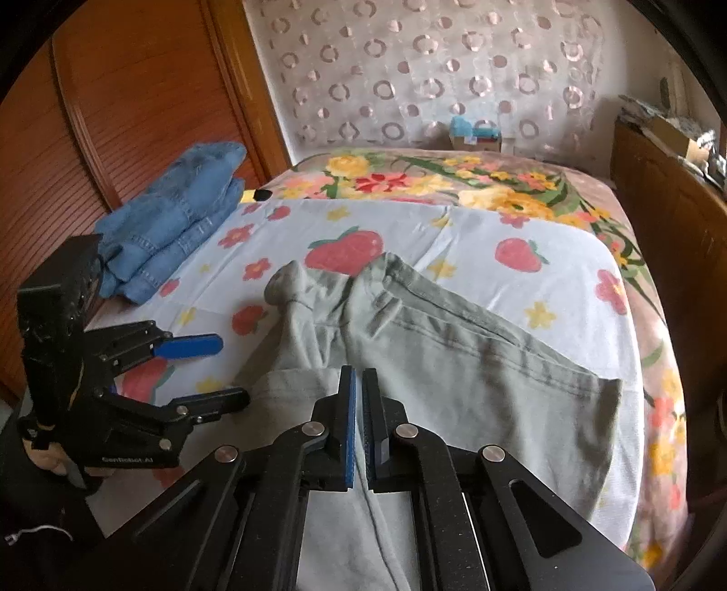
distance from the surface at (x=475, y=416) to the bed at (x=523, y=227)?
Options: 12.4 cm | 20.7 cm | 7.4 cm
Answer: 20.7 cm
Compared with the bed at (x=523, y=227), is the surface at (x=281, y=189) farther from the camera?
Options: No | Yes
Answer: Yes
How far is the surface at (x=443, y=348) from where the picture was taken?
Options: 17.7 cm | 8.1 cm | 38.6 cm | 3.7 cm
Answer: 17.7 cm
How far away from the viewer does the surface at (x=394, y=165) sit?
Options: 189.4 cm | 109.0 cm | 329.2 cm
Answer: 109.0 cm
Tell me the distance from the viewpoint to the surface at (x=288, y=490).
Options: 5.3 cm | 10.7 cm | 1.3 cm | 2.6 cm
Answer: 5.3 cm
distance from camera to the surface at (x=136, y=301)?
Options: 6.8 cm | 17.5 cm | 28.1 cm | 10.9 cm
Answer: 28.1 cm
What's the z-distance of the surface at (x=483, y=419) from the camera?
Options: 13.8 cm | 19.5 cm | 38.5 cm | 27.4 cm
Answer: 13.8 cm
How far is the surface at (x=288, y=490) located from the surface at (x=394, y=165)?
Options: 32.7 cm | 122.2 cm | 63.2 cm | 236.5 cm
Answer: 122.2 cm
